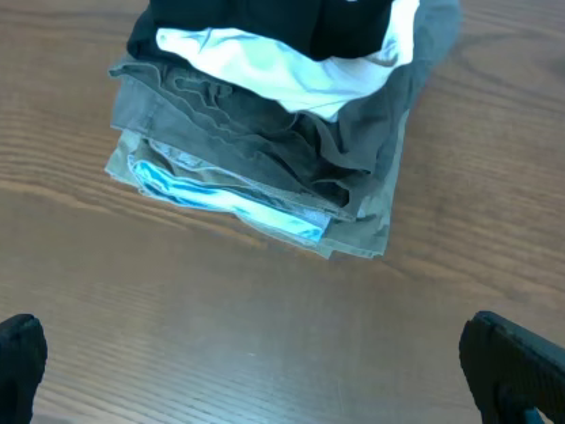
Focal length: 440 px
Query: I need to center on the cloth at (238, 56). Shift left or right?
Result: left
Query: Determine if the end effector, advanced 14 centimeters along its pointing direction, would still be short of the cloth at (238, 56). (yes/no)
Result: yes
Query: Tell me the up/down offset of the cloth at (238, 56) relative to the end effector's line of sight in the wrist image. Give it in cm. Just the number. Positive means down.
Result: -0.3
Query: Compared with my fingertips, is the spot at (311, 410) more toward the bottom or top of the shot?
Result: bottom
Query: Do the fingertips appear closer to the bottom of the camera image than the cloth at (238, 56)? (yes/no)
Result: yes
